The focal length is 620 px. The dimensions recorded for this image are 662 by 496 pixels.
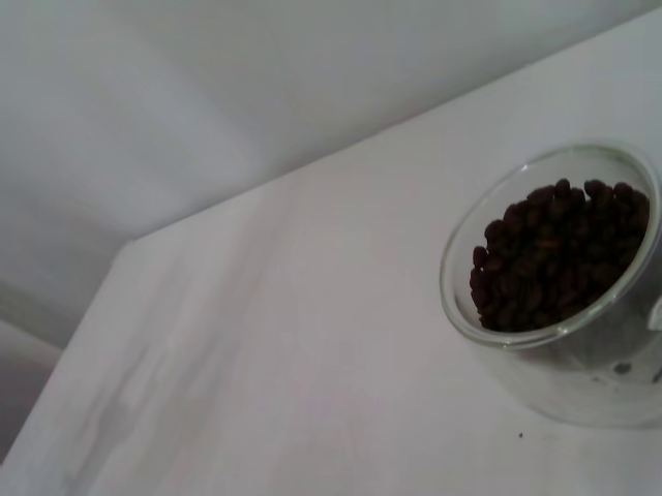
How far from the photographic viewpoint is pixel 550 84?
418 millimetres

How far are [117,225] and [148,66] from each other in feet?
1.138

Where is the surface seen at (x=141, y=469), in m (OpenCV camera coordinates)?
(-0.166, 0.186, 0.533)

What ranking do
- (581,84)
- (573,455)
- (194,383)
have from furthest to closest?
1. (194,383)
2. (581,84)
3. (573,455)

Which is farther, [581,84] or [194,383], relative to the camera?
[194,383]

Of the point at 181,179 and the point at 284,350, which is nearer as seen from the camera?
the point at 284,350

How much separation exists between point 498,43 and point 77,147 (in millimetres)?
499

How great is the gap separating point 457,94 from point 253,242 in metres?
0.243

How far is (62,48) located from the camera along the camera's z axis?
591 millimetres

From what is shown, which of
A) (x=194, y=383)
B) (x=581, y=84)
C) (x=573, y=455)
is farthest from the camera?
(x=194, y=383)

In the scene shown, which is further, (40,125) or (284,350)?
(40,125)

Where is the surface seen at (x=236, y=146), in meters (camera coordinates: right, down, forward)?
(-0.105, -0.107, 0.650)

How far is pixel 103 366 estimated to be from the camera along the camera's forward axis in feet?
2.399

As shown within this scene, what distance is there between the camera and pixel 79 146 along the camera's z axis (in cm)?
72.8

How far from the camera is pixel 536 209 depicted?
0.258 metres

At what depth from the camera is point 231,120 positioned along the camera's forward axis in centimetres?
61.7

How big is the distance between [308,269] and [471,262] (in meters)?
0.259

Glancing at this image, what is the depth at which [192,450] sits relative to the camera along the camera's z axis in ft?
1.605

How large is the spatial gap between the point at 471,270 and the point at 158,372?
43.3 cm

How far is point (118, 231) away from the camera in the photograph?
0.889 m

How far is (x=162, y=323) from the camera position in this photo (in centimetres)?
67.4

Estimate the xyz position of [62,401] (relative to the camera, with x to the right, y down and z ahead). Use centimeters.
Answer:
(-33.4, 18.5, 76.8)

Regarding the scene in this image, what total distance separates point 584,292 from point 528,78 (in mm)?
254
